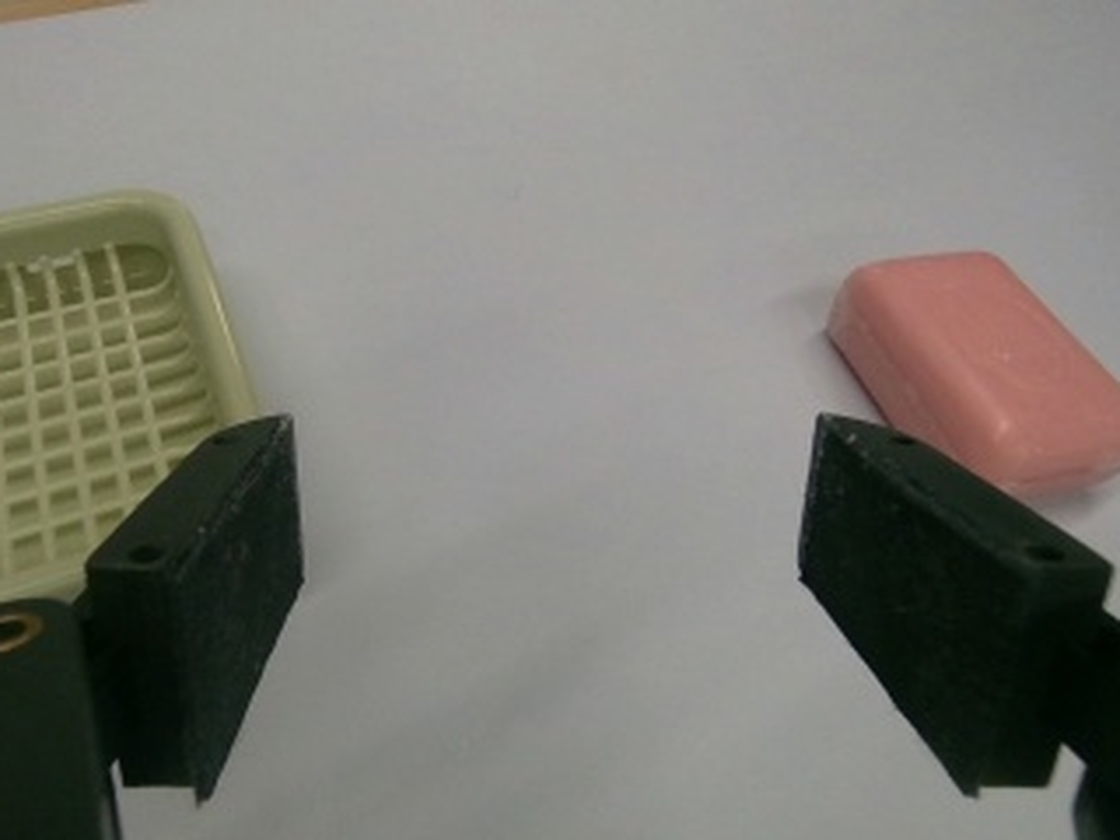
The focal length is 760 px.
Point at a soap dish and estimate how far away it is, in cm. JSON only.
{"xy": [47, 376], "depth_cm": 19.7}
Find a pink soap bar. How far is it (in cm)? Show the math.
Pixel: (974, 369)
Opposite edges: (870, 266), (1088, 484)
Apparent span = sqrt((1088 - 870)^2 + (484 - 266)^2) = 308 px
Physical span: about 8.1 cm
Depth = focal length * physical span / apparent span = 760 * 8.1 / 308 = 20.0 cm
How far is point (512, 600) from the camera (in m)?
0.18
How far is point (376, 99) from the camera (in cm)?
31.2
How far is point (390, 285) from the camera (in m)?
0.25
